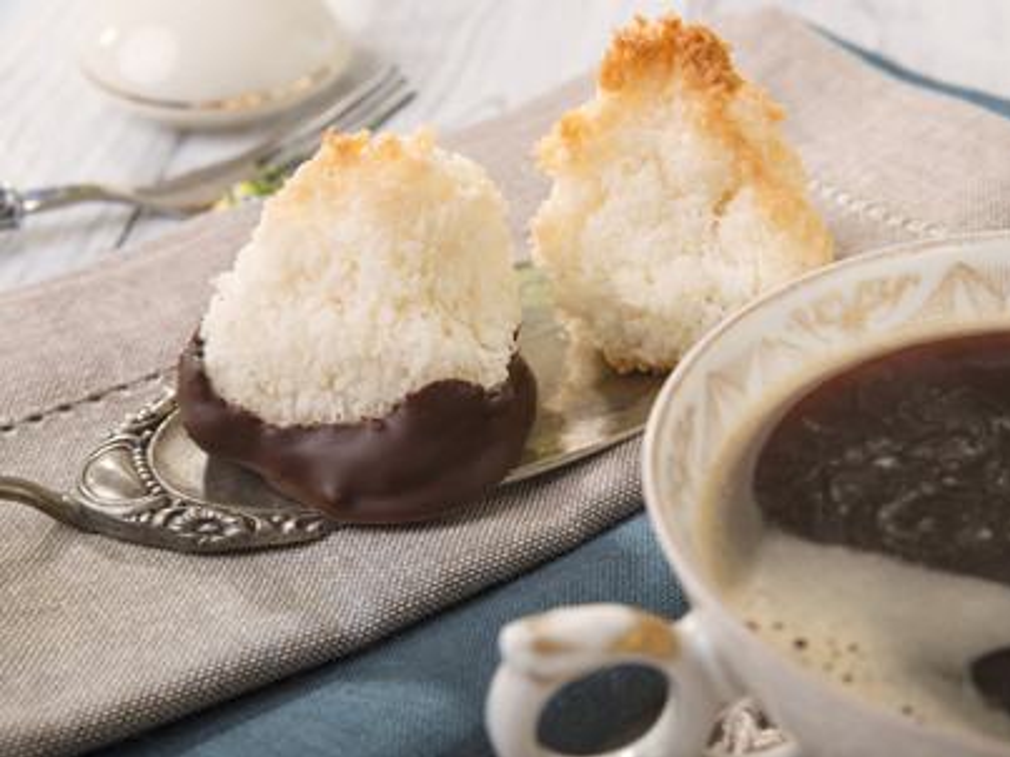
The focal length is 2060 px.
Query: Can I get the width of the coconut macaroon at (369, 334)?
(A) 0.349m
(B) 0.099m
(C) 0.053m
(D) 0.186m
Result: C
Query: What's the camera's distance to the coconut macaroon at (369, 334)?
(A) 0.112m
(B) 0.428m
(C) 0.175m
(D) 0.274m
Result: D
